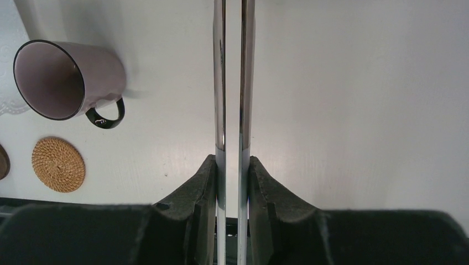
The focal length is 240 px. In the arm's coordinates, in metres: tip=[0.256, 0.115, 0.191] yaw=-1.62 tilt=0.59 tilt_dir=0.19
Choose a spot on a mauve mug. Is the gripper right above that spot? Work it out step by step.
Mauve mug: at (69, 74)
Going straight down, the gripper lands at: (256, 102)
Offset right in the image ≈ -0.259 m
Offset up in the image ≈ 0.036 m
Image right, in the arm's axes = (cos(yaw), sin(yaw)) = (cos(-1.62), sin(-1.62)) = (-0.049, -0.999)
Image up, in the arm's axes = (-sin(yaw), cos(yaw)) = (0.999, -0.049)
Move = offset right · image right + offset up · image up = -0.259 · (-0.049, -0.999) + 0.036 · (0.999, -0.049) = (0.049, 0.257) m
New position = tip + move = (0.256, 0.115) + (0.049, 0.257) = (0.305, 0.372) m
Distance to move = √(0.049² + 0.257²) = 0.262 m
Lined up (within 0.02 m)? 0.262 ≥ 0.02, so no
